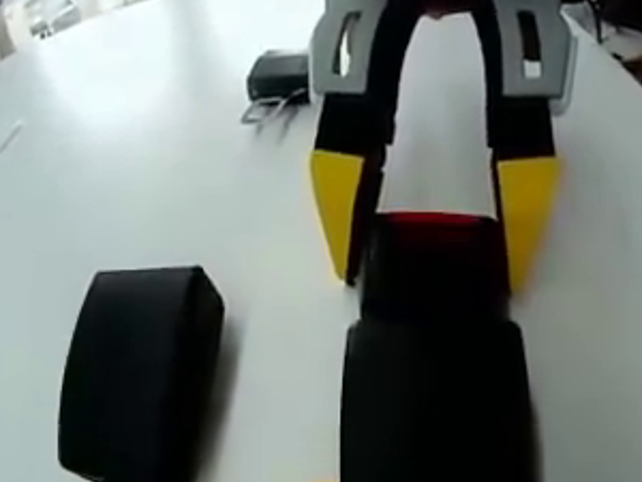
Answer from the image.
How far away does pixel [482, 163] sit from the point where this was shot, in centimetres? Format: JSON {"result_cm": 21.8}
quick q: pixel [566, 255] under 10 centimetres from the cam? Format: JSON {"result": false}
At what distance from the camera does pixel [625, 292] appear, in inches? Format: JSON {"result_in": 6.0}
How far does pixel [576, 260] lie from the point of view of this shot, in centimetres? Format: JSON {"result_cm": 16.7}
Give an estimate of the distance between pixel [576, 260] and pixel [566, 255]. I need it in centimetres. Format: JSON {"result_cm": 0.5}
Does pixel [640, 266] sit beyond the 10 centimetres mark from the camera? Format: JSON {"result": true}
